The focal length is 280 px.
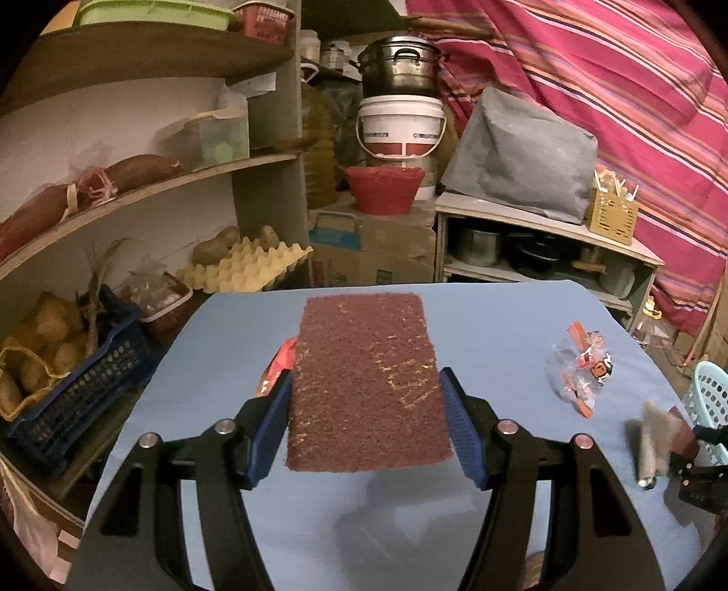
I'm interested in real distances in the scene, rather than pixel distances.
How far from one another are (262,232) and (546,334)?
0.690 m

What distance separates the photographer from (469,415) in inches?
3.03

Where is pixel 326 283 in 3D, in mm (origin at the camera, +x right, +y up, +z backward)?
(-113, 46, -824)

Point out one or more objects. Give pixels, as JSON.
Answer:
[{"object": "red wrapper", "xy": [278, 371]}]

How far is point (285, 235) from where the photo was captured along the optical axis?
2.518 ft

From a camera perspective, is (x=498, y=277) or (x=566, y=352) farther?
(x=498, y=277)

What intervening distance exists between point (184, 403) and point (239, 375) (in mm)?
77

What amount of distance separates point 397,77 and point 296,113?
37.6 cm

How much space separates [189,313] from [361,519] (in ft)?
1.508

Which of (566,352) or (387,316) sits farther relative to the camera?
(566,352)

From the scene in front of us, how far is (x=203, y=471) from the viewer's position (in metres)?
0.050

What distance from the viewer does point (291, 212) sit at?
28.49 inches

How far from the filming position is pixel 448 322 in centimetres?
36.8

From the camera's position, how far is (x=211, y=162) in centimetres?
46.9

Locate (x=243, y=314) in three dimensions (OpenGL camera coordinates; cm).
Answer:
(-18.4, -2.4, -39.6)

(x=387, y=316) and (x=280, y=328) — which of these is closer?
(x=387, y=316)

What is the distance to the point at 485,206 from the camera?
0.731m

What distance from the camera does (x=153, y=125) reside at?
422 mm
